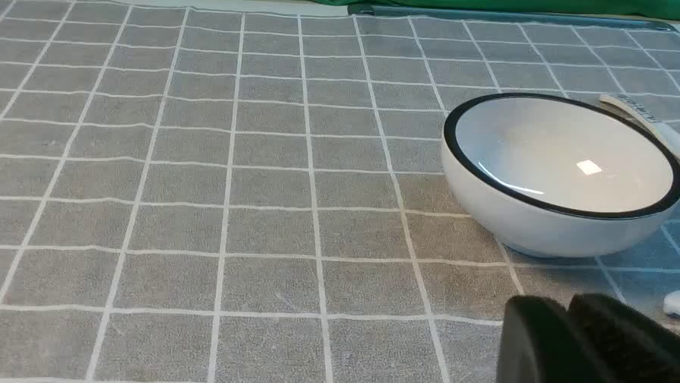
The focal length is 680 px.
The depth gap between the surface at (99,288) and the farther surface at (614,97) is 0.201 m.
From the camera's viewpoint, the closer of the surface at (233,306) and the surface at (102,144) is the surface at (233,306).
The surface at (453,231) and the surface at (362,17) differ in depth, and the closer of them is the surface at (453,231).
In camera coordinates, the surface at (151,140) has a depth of 0.416 m.
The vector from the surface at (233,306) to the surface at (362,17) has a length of 0.369 m.
